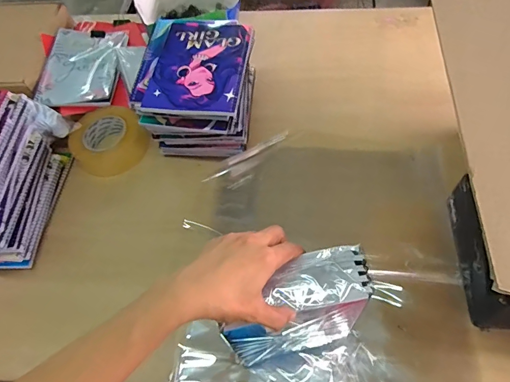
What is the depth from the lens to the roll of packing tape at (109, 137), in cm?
72.1
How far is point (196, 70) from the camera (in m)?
0.61
